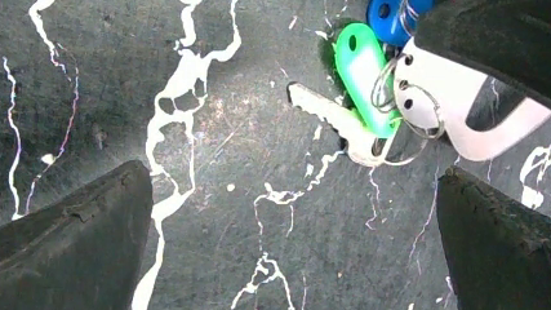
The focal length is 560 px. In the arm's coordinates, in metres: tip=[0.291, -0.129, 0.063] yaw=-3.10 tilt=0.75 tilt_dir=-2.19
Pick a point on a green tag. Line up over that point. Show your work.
Green tag: at (358, 52)
Going straight down, the gripper lands at: (224, 121)
Error right in the picture ≈ 0.048 m
Error up in the picture ≈ 0.021 m
Picture right, in the arm's axes = (cos(yaw), sin(yaw)) = (cos(-3.10), sin(-3.10)) = (-0.999, -0.042)
Picture up, in the arm's axes = (-sin(yaw), cos(yaw)) = (0.042, -0.999)
Move = error right × picture right + error up × picture up = 0.048 × (-0.999, -0.042) + 0.021 × (0.042, -0.999) = (-0.047, -0.023) m
New position = tip + move = (0.291, -0.129) + (-0.047, -0.023) = (0.244, -0.152) m
Length of the move = √((-0.047)² + (-0.023)²) = 0.052 m
Lined up already (within 0.02 m)? 0.052 ≥ 0.02, so no
